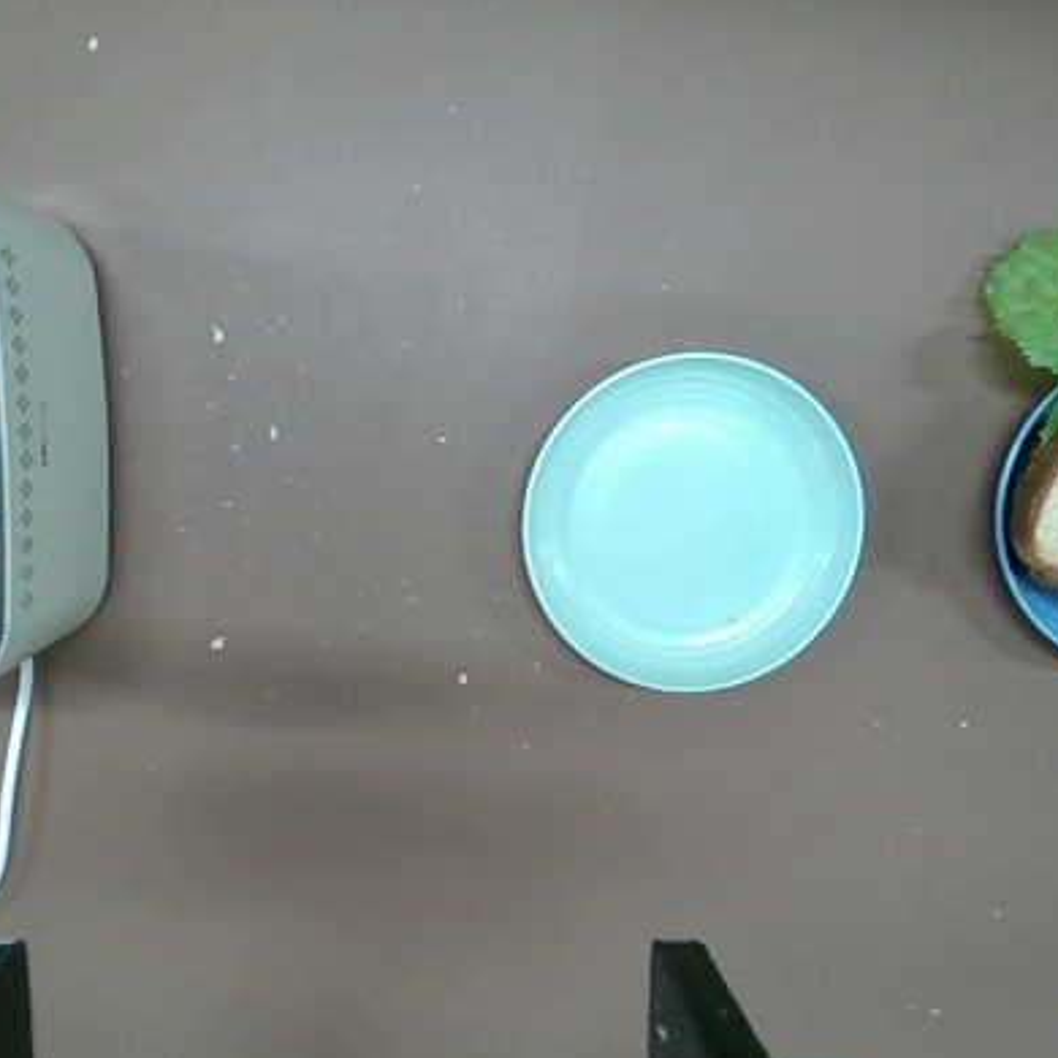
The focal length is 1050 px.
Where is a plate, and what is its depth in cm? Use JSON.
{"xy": [693, 505], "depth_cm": 62.7}
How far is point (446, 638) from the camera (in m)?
0.647
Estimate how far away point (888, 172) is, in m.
0.606
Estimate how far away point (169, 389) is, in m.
0.627
